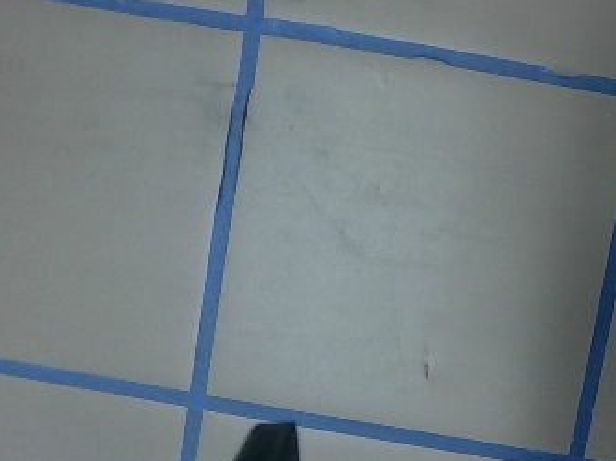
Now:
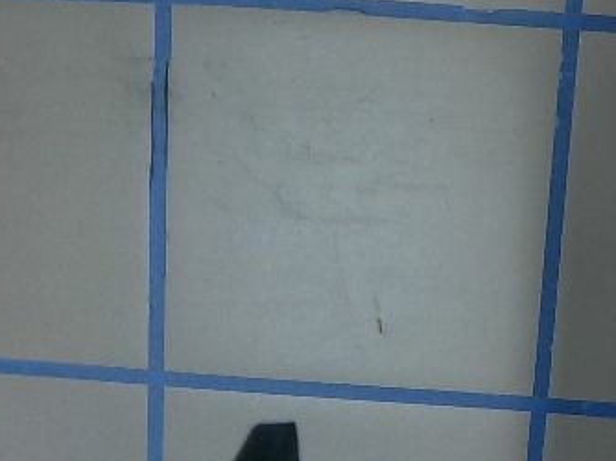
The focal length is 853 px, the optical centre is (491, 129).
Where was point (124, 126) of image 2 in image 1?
[198, 148]
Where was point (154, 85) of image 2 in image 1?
[233, 112]
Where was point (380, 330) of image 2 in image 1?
[426, 376]
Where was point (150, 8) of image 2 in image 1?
[239, 36]
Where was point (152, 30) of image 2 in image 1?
[238, 57]
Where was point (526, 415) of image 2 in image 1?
out of view
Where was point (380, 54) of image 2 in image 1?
[459, 105]
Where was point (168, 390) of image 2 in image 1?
[207, 414]
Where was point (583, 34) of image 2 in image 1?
out of view
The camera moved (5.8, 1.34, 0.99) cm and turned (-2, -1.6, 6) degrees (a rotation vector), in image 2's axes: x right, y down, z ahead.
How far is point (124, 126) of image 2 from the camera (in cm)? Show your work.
Match in image 1: (198, 148)
Lens distortion: small
Without the rotation = (198, 148) rotated by (2, 1.6, -6) degrees = (227, 147)
Parallax in x = 227 − 124 = 103 px
Pixels from centre = 227 − 491 = -264 px
Depth = (focal length × move right − pixels from centre × move ahead) ÷ parallax = (853 × 5.8 − (-264) × 0.99) ÷ 103 = (4947.4 − (-261.36)) ÷ 103 = 5208.76 ÷ 103 = 50.6 cm
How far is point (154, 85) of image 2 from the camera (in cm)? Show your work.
Match in image 1: (233, 112)
Lens distortion: small
Without the rotation = (233, 112) rotated by (2, 1.6, -6) degrees = (257, 108)
Parallax in x = 257 − 154 = 103 px
Pixels from centre = 257 − 491 = -234 px
Depth = (focal length × move right − pixels from centre × move ahead) ÷ parallax = (853 × 5.8 − (-234) × 0.99) ÷ 103 = (4947.4 − (-231.66)) ÷ 103 = 5179.06 ÷ 103 = 50.3 cm
